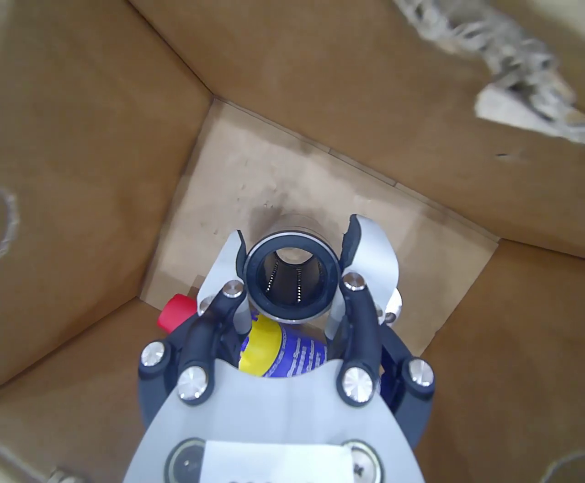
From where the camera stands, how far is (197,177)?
20.1 centimetres

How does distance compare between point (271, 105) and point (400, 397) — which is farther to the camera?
point (271, 105)

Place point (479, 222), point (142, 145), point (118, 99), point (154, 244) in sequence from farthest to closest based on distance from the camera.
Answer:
1. point (154, 244)
2. point (479, 222)
3. point (142, 145)
4. point (118, 99)

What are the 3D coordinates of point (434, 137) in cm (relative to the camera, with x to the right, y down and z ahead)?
(6.5, -4.2, 9.2)

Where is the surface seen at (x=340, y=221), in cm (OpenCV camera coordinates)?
(4.9, -1.1, 19.8)

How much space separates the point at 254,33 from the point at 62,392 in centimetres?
22.5

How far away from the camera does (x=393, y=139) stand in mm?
114

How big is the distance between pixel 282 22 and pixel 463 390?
9.54 inches

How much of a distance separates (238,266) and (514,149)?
119 mm

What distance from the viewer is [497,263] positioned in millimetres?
176

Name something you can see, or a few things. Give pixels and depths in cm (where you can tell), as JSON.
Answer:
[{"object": "hollow metal cylinder", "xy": [292, 279]}, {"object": "red cap", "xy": [175, 312], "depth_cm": 17.7}]

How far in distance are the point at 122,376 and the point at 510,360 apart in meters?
0.27

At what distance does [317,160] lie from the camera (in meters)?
0.19

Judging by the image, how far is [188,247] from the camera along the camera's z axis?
0.702 feet

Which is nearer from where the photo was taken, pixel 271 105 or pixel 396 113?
pixel 396 113

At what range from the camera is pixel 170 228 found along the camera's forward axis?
212mm

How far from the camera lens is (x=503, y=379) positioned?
127 millimetres

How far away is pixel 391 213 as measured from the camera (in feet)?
0.63
